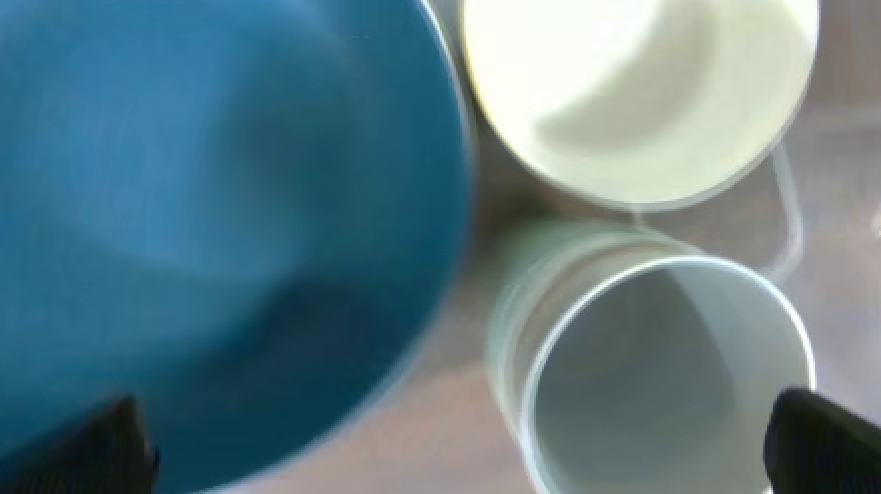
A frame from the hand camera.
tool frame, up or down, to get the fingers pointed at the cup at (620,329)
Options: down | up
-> down
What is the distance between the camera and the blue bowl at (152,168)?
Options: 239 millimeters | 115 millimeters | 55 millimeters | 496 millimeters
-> 239 millimeters
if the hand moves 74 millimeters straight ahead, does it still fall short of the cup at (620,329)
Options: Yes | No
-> Yes
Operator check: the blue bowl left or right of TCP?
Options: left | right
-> left
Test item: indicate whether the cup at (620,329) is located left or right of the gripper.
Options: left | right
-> right
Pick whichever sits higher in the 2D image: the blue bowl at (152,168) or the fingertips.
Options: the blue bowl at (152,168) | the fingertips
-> the blue bowl at (152,168)
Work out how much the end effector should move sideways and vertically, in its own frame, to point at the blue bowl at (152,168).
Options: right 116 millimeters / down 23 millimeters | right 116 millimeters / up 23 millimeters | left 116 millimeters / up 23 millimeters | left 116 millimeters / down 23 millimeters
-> left 116 millimeters / down 23 millimeters
